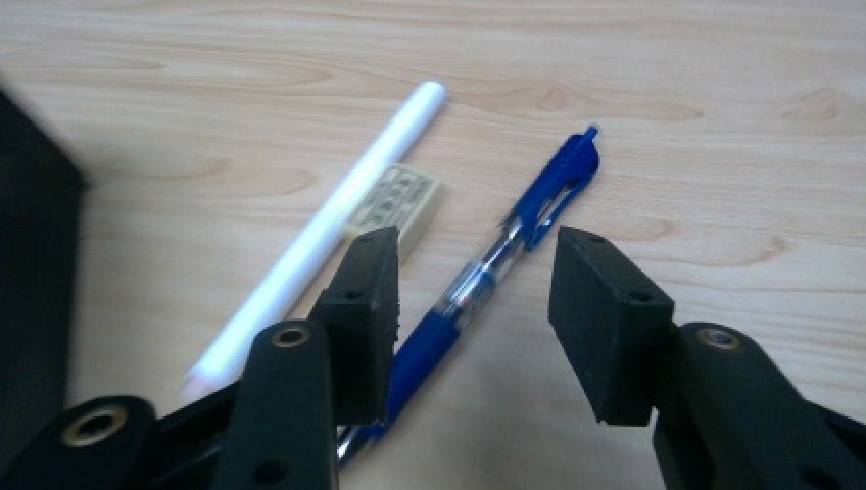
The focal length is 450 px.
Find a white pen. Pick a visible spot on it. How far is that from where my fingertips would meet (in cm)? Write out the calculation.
Where the fingertips would meet: at (467, 270), depth ≈ 11.2 cm
White pen: at (268, 303), depth ≈ 13.8 cm
Forward = object depth − fingertip depth = 13.8 − 11.2 = 2.6 cm
Right of the fingertips ≈ -6.0 cm
Down from the fingertips ≈ 1.2 cm
Distance = √(forward² + right² + down²) = √(2.6² + (-6.0)² + 1.2²) = 6.6 cm
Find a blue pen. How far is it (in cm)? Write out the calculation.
Position in the image: (564, 178)
Edges: (451, 282), (481, 306)
Size in pixels = √((481 − 451)² + (306 − 282)²) = 38 px
Actual size ≈ 1.2 cm
Distance = focal length × actual size ÷ size in pixels = 450 × 1.2 ÷ 38 = 14.2 cm
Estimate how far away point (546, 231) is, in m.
0.152
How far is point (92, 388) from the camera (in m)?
0.140
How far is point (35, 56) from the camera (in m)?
0.254
